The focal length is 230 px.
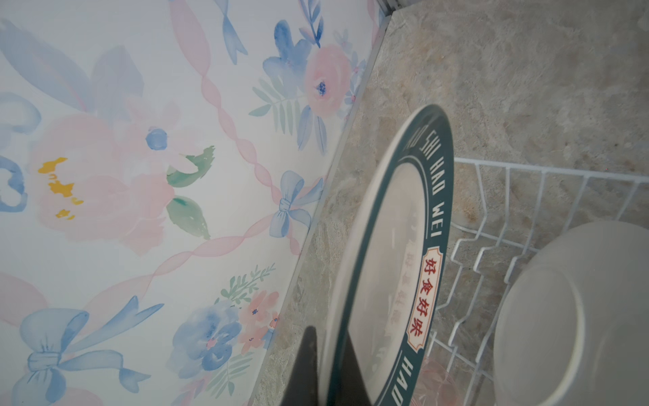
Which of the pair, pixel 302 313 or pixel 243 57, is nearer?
pixel 243 57

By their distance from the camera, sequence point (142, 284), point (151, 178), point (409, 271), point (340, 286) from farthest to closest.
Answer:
point (142, 284) → point (151, 178) → point (409, 271) → point (340, 286)

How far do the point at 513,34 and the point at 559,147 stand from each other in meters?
0.18

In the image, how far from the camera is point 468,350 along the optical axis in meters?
0.29

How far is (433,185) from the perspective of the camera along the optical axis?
165mm

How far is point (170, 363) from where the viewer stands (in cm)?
42.7

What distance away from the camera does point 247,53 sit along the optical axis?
387 millimetres

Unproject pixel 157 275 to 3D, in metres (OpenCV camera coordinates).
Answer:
(-0.270, 0.104, 0.379)

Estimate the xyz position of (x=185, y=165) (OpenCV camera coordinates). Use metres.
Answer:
(-0.217, -0.064, 0.369)

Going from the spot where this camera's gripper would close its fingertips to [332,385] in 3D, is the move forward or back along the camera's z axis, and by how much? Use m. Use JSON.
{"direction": "back", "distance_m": 0.027}

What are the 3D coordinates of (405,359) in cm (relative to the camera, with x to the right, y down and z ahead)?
(6.4, 10.4, 16.8)

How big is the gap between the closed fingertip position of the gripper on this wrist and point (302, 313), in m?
0.44

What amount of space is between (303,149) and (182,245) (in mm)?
293

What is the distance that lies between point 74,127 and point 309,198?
0.39 m

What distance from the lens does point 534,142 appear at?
0.30m

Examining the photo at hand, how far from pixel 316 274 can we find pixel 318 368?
1.435ft

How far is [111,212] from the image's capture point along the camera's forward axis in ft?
1.06

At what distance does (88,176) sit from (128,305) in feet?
0.64

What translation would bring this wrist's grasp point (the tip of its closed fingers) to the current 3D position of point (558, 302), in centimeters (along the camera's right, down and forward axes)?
(18.0, 1.5, 7.7)

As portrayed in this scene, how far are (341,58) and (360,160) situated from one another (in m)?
0.23

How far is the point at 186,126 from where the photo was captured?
356 millimetres

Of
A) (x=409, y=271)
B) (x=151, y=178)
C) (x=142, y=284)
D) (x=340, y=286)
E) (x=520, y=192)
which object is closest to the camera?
(x=340, y=286)

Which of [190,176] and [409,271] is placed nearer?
[409,271]

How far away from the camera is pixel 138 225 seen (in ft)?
1.14

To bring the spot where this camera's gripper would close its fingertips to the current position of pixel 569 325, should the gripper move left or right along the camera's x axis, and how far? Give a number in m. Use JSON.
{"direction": "right", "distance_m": 0.171}

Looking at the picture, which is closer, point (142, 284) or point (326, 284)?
point (142, 284)

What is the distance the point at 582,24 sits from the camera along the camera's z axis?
290 millimetres
